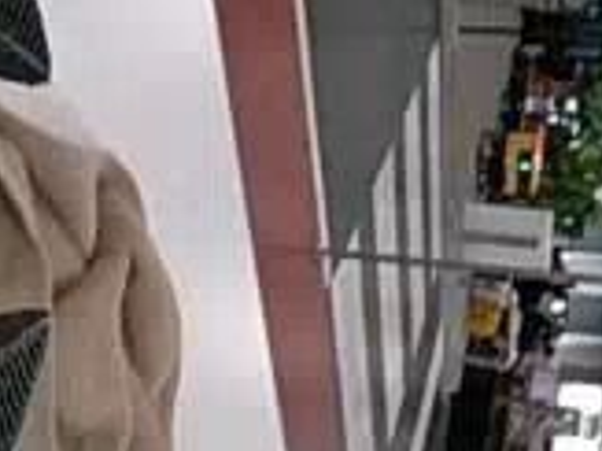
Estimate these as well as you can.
> Depth to the spot at pixel (x=589, y=109), please. Report lengths in millimetres. Roughly is fine.
12268
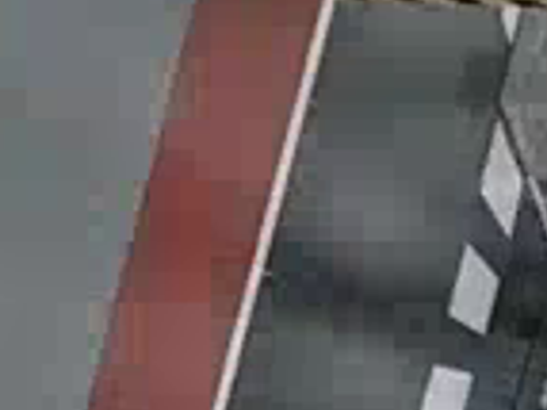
> Depth to the spot at pixel (x=231, y=216), please. Report lengths in millimetres. Roughly is fine.
2785
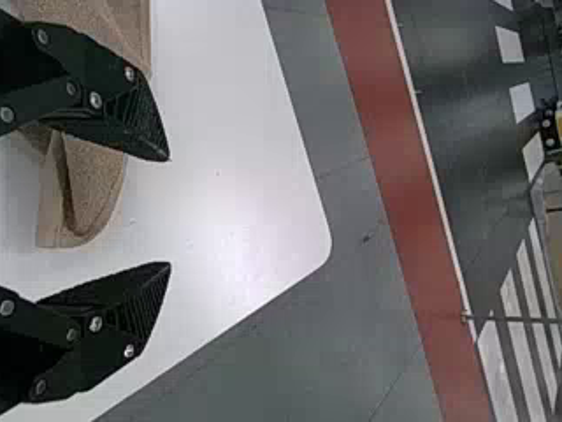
> Depth to the spot at pixel (x=266, y=289), please. Report lengths in millimetres. Roughly is fine.
449
